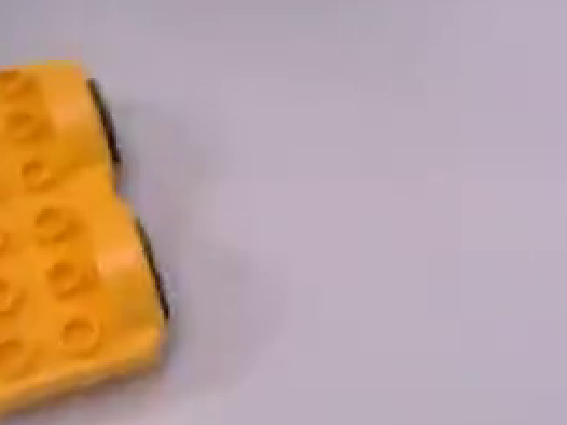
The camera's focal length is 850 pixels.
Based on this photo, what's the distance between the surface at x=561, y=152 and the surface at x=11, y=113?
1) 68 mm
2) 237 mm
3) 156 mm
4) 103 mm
3
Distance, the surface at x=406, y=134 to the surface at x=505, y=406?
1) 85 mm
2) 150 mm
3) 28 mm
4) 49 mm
1
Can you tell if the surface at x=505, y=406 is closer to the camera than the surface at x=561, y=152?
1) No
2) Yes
2
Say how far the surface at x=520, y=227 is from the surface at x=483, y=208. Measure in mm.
11 mm.
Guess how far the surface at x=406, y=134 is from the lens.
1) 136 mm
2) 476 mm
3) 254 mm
3
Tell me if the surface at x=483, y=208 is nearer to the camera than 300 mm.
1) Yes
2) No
1
